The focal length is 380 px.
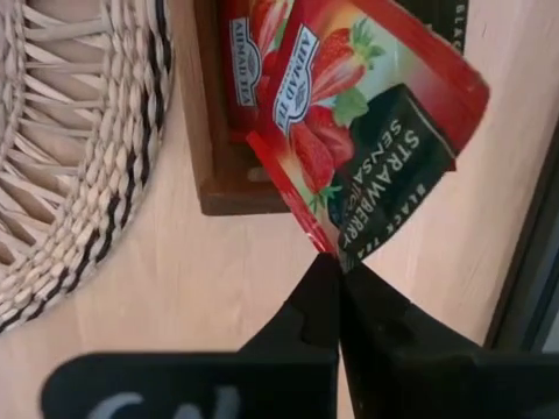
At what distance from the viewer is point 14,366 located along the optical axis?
0.229 meters

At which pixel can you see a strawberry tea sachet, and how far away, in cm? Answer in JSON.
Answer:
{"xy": [369, 140], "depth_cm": 7.7}

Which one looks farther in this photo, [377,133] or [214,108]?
[214,108]

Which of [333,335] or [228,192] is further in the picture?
[228,192]

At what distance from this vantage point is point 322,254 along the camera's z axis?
0.325 feet

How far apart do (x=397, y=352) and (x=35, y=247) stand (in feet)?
0.664

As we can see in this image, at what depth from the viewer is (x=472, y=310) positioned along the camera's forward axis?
0.212 m

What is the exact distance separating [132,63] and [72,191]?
0.230ft

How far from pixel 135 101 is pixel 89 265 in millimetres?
93

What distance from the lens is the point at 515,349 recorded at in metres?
0.204

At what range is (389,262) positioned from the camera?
0.202 meters

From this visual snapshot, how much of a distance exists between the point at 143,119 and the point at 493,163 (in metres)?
0.169

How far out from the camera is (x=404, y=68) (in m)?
0.069

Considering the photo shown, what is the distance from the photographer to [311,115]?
3.67 inches

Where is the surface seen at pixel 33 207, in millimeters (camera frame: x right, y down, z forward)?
(-123, -1, 190)

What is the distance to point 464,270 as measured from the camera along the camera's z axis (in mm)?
204

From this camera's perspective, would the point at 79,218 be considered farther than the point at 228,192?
Yes

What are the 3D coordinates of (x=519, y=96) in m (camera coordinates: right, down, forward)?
(0.112, -0.053, 0.170)
